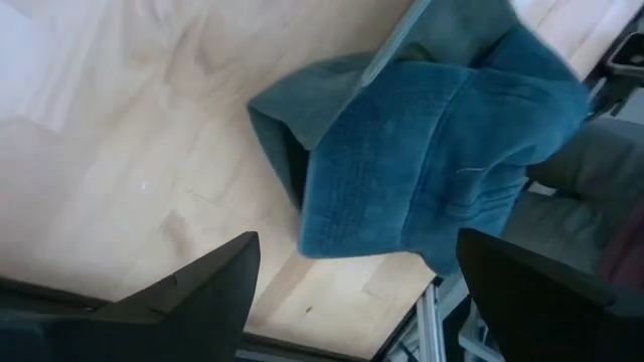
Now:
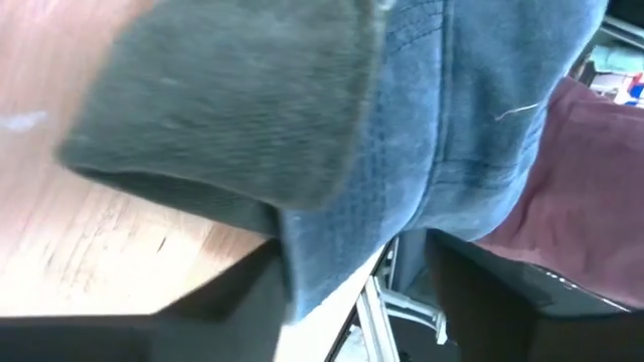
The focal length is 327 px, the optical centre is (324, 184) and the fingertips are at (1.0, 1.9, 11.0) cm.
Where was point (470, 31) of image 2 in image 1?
[456, 121]
